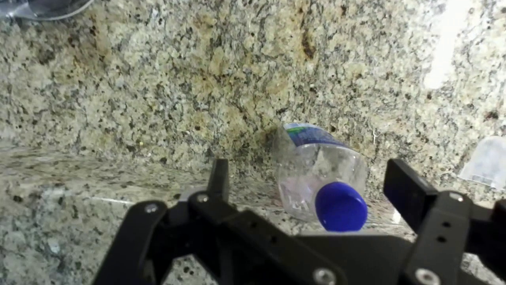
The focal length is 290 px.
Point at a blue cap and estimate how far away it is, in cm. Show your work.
Location: (340, 204)
Endpoints: (315, 206), (367, 206)
Apparent span = 367 − 315 = 52 px
True span ≈ 3.1 cm
Distance = focal length × true span / apparent span = 290 × 3.1 / 52 = 17.3 cm
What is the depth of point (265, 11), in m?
0.317
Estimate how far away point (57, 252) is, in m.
0.246
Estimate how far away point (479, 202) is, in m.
0.369
